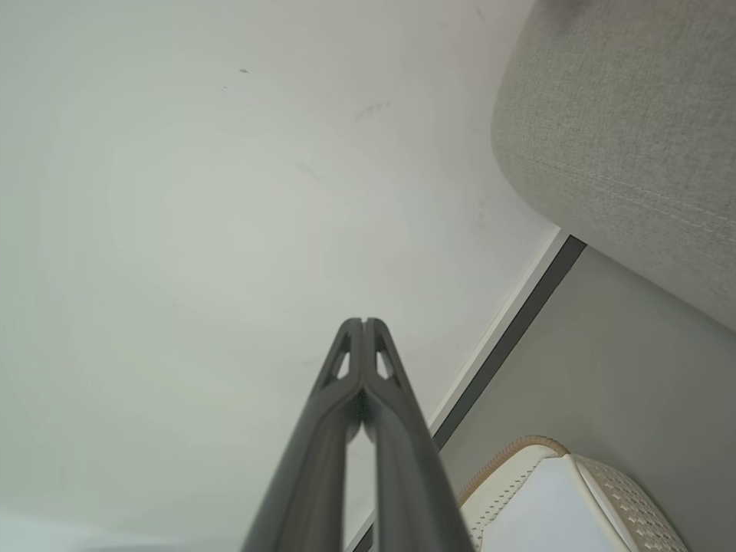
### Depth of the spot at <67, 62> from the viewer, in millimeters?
445 millimeters

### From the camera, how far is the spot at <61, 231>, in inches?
20.6 inches

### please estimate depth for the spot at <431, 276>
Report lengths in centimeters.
64.2 centimeters

